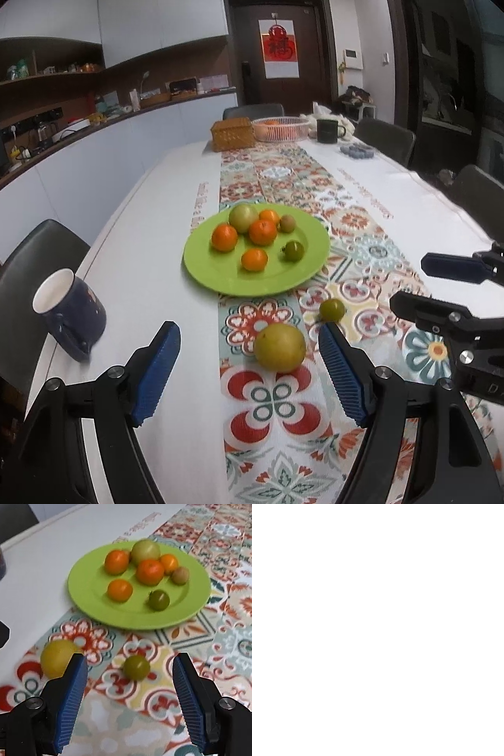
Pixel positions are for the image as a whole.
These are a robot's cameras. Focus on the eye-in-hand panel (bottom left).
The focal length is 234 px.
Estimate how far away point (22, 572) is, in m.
0.406
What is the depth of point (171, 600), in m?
0.339
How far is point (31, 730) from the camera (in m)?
0.063
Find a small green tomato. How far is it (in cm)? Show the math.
Pixel: (136, 667)
Edge pixels: (127, 657), (145, 678)
Apparent size = √((145 - 127)² + (678 - 657)²) = 28 px
Actual size ≈ 2.9 cm
Depth = focal length × actual size / apparent size = 234 × 2.9 / 28 = 24.2 cm
